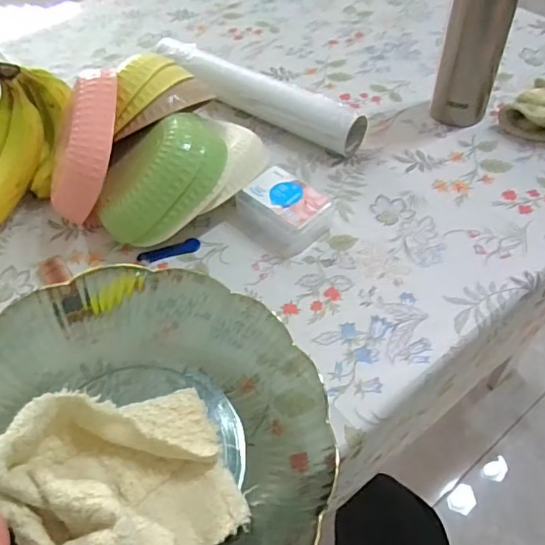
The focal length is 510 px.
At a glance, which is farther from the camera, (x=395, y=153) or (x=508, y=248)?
(x=395, y=153)

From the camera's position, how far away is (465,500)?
3.432ft

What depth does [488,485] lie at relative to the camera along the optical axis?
105.4 centimetres

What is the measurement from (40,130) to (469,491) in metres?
1.013

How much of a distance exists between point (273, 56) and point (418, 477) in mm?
890

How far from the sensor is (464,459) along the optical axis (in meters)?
1.092

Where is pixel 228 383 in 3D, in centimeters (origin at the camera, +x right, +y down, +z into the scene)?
(-3.6, 9.0, 41.8)

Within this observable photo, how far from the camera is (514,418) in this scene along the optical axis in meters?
1.113

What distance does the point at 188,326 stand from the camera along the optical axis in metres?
0.464

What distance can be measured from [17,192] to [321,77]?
40.5cm

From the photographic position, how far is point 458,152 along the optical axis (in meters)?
0.576

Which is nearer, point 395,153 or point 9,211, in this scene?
point 9,211

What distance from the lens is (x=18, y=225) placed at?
55.1cm

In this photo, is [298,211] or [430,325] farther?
[298,211]

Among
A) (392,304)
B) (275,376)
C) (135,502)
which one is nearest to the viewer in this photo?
(135,502)

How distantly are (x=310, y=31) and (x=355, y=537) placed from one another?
691 mm

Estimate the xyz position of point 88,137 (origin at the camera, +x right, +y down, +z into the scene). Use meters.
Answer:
(-0.163, -0.120, 0.455)

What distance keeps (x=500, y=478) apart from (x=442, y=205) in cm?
78.2

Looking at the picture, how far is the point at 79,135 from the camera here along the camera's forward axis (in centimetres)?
45.5

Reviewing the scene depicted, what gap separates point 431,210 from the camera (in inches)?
20.74

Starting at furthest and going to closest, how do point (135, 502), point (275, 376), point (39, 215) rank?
point (39, 215)
point (275, 376)
point (135, 502)

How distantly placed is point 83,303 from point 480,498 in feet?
3.109

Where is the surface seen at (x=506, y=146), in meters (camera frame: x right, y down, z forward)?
(0.264, -0.143, 0.580)
